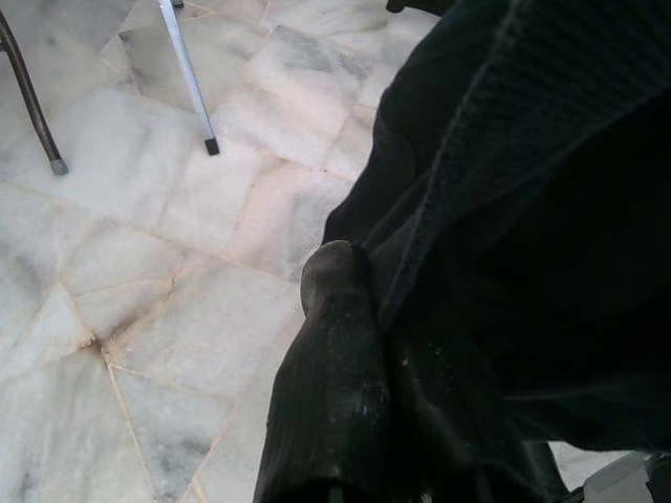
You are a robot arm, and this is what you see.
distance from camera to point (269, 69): 92.9 cm
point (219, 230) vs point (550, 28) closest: point (550, 28)
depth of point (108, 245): 74.9 cm
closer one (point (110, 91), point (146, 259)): point (146, 259)
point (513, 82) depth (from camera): 6.9 cm
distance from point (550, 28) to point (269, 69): 95.9 cm
